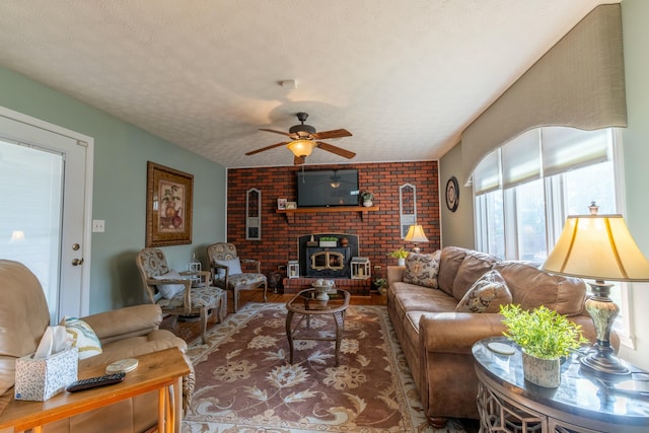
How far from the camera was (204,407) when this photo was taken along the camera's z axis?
5.81 feet

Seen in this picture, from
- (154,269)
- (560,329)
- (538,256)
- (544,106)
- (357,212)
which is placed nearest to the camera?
(560,329)

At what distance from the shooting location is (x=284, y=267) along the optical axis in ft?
17.0

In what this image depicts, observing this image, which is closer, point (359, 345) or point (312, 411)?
point (312, 411)

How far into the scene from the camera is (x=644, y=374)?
3.56 feet

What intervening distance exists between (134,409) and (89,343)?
506 millimetres

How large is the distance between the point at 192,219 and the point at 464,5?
4.17 m

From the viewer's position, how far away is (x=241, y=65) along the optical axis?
1.94 m

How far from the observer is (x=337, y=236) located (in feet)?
16.7

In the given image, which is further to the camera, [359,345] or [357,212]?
[357,212]

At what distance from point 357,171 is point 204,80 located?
3271mm

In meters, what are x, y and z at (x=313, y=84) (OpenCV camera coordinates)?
(-0.09, -1.11, 2.20)

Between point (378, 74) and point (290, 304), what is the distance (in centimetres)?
214

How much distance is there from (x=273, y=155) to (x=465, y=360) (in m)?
3.90

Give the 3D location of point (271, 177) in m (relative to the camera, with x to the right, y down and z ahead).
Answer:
(-1.07, -0.77, 5.26)

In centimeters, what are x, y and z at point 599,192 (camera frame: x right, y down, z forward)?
(181, -16, 173)

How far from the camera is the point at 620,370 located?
1089 millimetres

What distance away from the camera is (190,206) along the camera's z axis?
13.6ft

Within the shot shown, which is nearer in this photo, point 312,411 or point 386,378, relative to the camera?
point 312,411

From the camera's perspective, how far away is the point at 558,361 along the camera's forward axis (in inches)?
40.8

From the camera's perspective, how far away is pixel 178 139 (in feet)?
11.9

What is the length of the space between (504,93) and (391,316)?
2.56 m

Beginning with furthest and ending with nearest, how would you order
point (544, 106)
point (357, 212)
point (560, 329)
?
point (357, 212) > point (544, 106) > point (560, 329)
